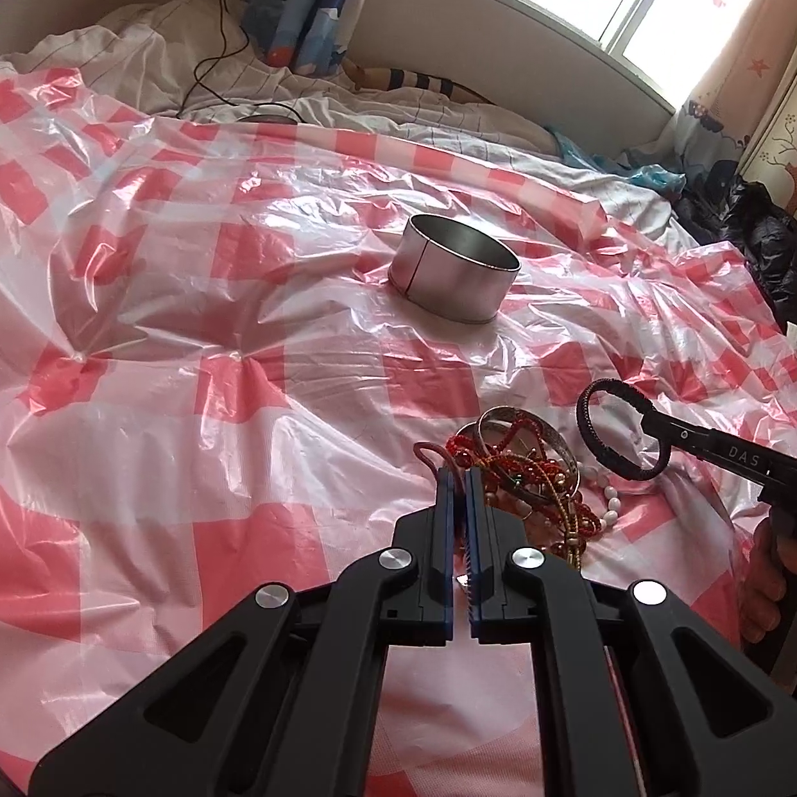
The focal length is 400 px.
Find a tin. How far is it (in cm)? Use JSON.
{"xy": [454, 267], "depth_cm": 27.4}
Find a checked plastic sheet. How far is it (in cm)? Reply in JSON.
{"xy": [197, 323], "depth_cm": 19.6}
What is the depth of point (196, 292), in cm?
19.7
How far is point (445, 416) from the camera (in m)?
0.23
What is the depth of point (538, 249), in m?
0.48
